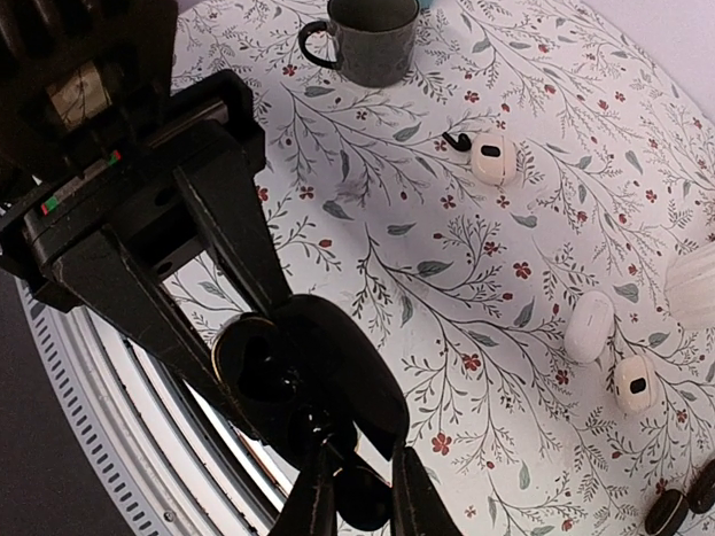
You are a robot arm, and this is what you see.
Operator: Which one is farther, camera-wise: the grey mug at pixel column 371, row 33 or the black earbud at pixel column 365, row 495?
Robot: grey mug
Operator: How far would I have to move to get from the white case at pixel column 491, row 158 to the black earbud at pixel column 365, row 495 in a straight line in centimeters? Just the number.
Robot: 32.6
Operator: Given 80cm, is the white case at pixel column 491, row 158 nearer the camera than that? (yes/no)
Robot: yes
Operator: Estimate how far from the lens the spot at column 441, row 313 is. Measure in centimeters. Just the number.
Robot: 32.7
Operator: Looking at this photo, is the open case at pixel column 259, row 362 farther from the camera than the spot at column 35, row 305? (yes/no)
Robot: no
